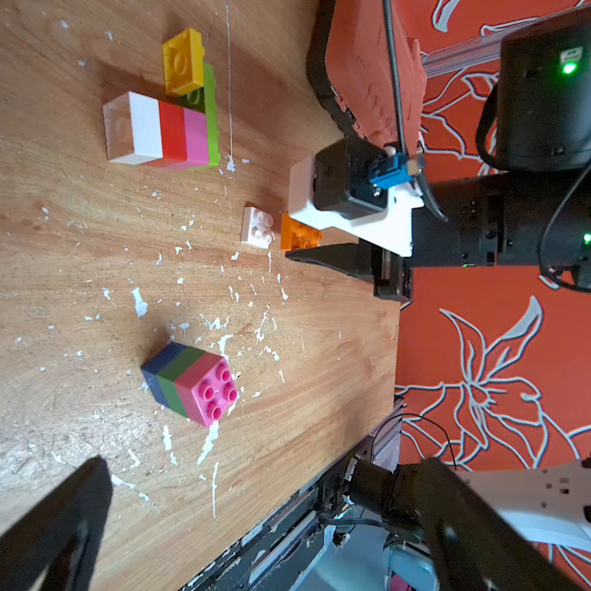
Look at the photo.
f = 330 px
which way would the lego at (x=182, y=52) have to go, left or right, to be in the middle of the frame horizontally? right
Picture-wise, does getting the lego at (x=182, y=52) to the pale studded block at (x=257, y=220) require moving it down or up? down
